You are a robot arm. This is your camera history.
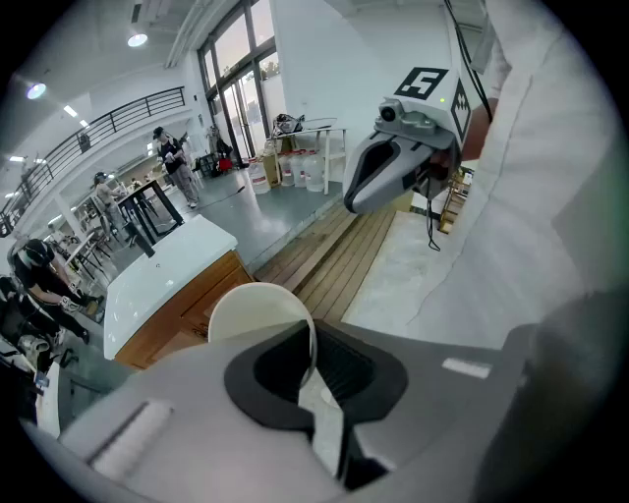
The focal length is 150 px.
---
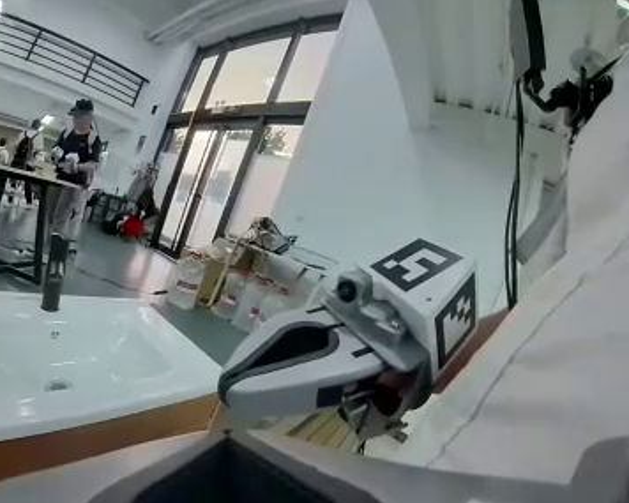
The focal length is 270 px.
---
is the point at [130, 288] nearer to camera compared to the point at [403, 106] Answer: Yes
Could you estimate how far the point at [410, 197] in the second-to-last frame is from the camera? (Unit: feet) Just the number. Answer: 5.6
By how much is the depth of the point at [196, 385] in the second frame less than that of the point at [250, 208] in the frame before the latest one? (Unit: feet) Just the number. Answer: 4.4
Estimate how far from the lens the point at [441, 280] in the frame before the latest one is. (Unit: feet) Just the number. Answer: 3.5
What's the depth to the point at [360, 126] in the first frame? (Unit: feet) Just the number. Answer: 4.7
